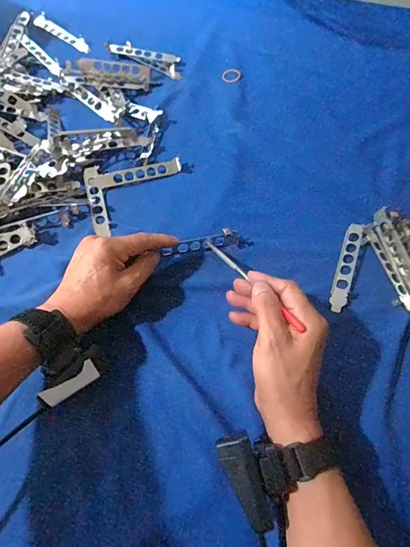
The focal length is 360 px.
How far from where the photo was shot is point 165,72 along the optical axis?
1.982ft

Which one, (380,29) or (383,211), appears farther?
(380,29)

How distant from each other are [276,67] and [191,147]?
235 millimetres

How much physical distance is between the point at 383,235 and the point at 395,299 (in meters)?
0.088

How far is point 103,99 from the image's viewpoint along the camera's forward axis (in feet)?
1.834

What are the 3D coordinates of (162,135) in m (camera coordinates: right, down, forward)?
(-0.062, -0.203, 0.537)

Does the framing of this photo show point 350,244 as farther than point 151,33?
No

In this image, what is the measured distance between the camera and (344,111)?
572 mm

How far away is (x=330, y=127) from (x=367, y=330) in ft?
1.063

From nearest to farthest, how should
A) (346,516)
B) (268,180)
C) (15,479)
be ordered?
(346,516) < (15,479) < (268,180)

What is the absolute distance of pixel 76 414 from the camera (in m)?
0.359

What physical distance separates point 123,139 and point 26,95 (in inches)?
7.26

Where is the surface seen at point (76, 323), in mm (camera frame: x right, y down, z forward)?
(-124, 48, 351)

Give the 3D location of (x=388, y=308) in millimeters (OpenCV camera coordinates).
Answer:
(208, 40, 413)

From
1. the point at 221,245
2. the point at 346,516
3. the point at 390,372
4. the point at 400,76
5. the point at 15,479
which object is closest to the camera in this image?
the point at 346,516

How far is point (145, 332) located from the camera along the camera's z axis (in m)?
0.391

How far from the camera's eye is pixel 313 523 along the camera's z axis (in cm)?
27.6

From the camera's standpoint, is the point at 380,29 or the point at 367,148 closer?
the point at 367,148

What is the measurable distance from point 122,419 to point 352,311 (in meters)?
0.276

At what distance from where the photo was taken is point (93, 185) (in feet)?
1.578

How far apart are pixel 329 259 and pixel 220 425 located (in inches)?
9.21

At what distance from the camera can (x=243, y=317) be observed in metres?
0.381

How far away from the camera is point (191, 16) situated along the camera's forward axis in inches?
26.58
